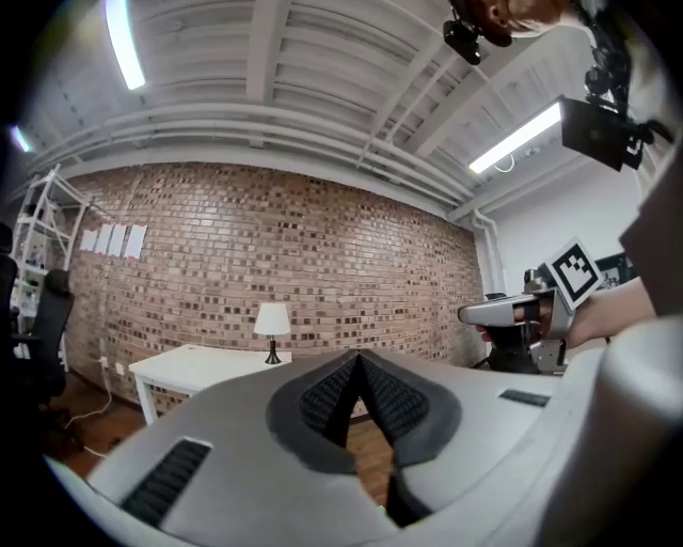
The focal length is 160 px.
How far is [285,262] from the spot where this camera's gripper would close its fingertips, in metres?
1.180

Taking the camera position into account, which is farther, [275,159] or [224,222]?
[275,159]

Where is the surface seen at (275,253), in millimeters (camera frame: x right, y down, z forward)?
(-546, -121, 1166)

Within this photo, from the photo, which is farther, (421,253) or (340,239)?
(421,253)

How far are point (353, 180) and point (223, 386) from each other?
1848 mm

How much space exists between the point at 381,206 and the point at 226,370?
1.847 metres

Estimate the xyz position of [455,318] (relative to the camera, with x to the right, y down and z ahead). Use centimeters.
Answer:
(136.6, 62.7, 177.5)

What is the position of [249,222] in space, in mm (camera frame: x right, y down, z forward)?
(-771, -368, 1123)

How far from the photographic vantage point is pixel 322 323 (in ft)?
3.920

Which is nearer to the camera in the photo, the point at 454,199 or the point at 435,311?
the point at 435,311

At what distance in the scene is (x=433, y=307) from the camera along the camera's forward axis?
5.453ft

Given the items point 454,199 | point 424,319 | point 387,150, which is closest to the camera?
point 387,150

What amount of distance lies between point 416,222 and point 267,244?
165.7 centimetres

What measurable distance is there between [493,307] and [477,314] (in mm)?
22

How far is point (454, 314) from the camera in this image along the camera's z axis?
5.841 ft

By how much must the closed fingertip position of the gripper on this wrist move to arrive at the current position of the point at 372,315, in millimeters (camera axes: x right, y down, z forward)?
(215, 349, 1253)

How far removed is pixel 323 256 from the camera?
1.309 metres

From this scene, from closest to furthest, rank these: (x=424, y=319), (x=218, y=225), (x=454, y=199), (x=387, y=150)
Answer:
(x=218, y=225)
(x=387, y=150)
(x=424, y=319)
(x=454, y=199)

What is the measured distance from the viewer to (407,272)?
1.605m

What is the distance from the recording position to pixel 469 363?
1755 millimetres

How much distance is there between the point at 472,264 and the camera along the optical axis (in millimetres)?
2195

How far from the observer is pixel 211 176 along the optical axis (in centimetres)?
104.4

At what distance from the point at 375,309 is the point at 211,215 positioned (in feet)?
5.149

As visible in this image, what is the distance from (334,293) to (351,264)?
0.295 m

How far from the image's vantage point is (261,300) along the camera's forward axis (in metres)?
1.063

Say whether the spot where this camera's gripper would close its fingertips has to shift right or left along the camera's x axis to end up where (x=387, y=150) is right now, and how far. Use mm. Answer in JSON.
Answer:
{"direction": "right", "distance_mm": 362}

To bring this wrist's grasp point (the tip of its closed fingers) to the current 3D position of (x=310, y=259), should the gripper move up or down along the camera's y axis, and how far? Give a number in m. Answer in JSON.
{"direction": "up", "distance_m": 0.138}
